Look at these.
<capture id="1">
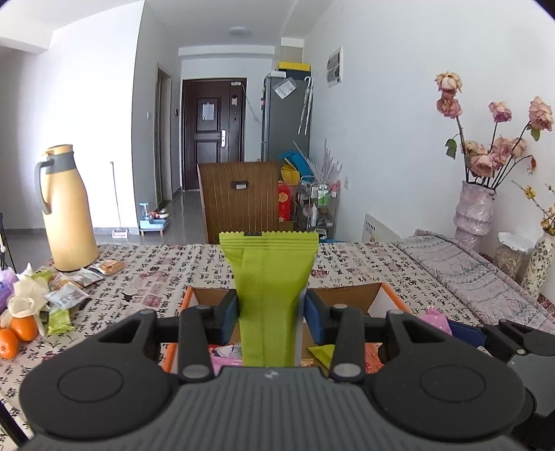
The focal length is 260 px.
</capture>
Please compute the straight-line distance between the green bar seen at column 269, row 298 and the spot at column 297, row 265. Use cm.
2.1 centimeters
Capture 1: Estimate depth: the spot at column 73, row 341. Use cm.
30.5 centimeters
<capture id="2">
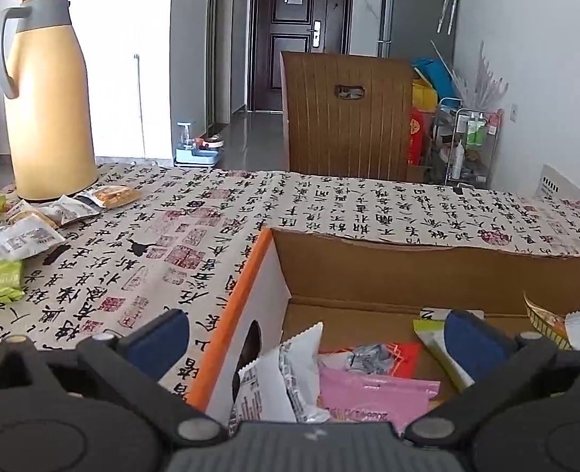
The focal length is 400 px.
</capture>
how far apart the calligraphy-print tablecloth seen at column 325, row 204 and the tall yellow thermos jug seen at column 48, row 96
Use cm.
41.1 centimeters
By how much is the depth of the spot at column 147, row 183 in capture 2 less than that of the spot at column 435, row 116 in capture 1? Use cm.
31.9 centimeters
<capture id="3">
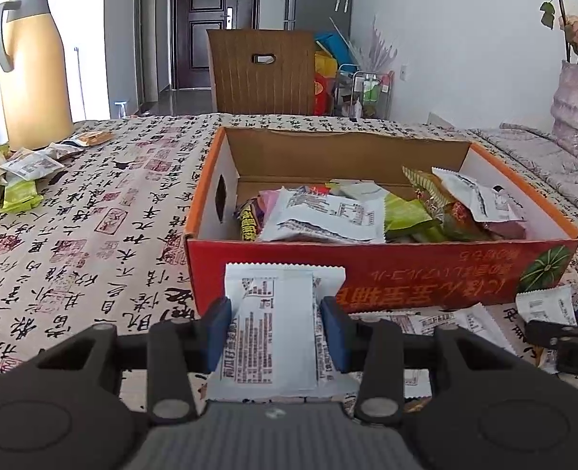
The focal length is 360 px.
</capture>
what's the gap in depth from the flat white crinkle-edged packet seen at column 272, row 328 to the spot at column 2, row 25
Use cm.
21.5 centimeters
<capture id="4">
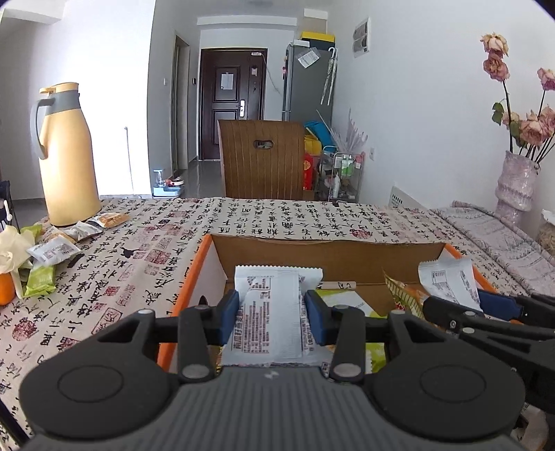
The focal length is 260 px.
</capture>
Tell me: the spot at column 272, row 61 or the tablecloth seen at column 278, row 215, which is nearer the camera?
The tablecloth seen at column 278, row 215
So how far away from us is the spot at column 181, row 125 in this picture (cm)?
344.0 centimeters
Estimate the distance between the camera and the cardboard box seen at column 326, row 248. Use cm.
30.4 centimeters
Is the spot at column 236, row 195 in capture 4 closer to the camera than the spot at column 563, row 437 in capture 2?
No
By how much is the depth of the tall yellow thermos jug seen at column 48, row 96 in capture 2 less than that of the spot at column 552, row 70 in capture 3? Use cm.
30.5 centimeters
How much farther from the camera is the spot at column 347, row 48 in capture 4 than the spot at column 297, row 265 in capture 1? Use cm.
194.0 centimeters
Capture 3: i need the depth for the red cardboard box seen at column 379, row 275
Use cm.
22.7 centimeters
